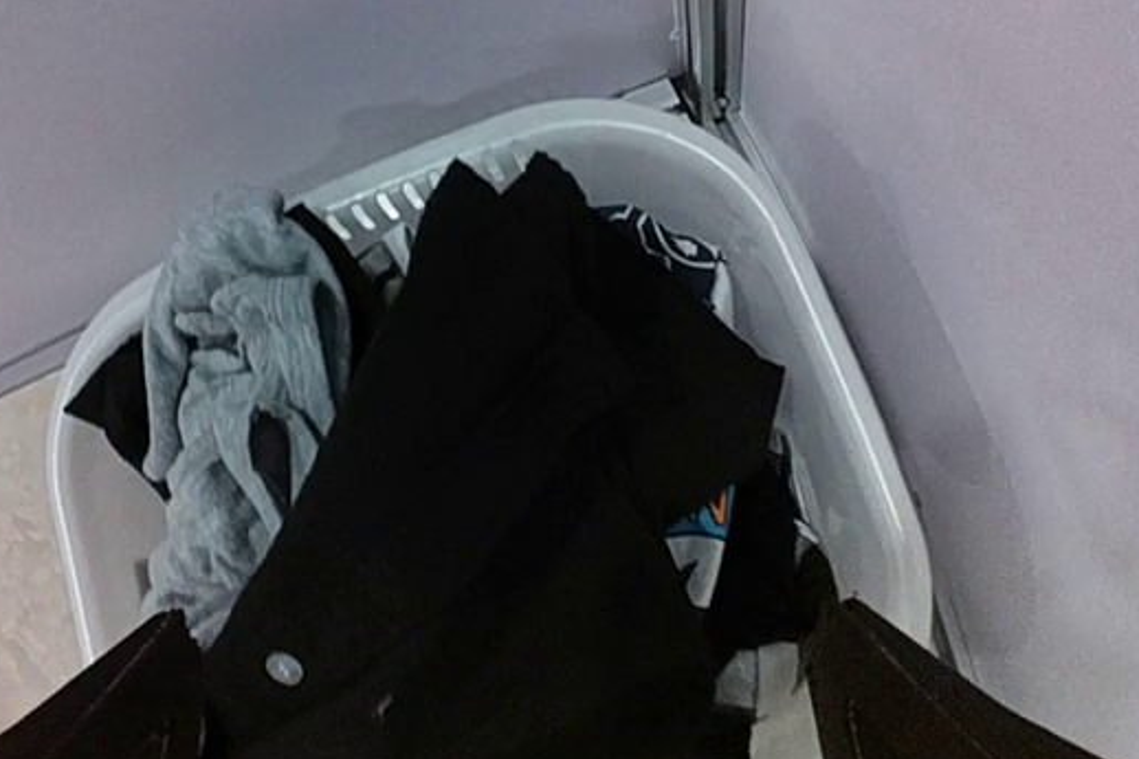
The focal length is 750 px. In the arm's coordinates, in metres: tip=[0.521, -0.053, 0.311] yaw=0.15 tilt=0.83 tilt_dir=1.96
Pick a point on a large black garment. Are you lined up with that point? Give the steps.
Large black garment: pixel (467, 623)
Where the gripper would land, going straight down: (607, 600)
Offset right in the picture ≈ -0.037 m
Offset up in the picture ≈ -0.005 m
Picture right, in the arm's axes = (cos(yaw), sin(yaw)) = (cos(0.15), sin(0.15)) = (0.989, 0.149)
Picture up, in the arm's axes = (-sin(yaw), cos(yaw)) = (-0.149, 0.989)
Move = offset right × picture right + offset up × picture up = -0.037 × (0.989, 0.149) + (-0.005) × (-0.149, 0.989) = (-0.036, -0.010) m
Goal = tip + move = (0.521, -0.053) + (-0.036, -0.010) = (0.485, -0.063) m
Distance to move = √((-0.036)² + (-0.010)²) = 0.037 m
Lined up (within 0.02 m)? 0.037 ≥ 0.02, so no
